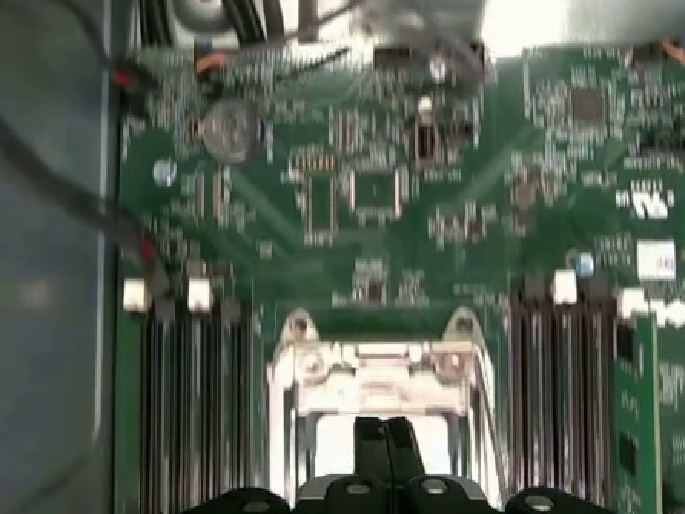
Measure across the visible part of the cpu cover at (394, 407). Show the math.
Real span ≈ 7.6 cm
Opposite edges: (268, 409), (495, 407)
Apparent span = sqrt((495 - 268)^2 + (409 - 407)^2) = 227 px
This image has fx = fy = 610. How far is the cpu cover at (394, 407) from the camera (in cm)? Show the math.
Distance from the camera = focal length * real span / apparent span = 610 * 7.6 / 227 = 20.4 cm
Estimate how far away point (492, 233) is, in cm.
20.7
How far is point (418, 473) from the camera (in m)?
0.119
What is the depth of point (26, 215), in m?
0.158
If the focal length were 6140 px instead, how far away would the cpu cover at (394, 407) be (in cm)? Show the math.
Distance from the camera = focal length * real span / apparent span = 6140 * 7.6 / 227 = 205.6 cm
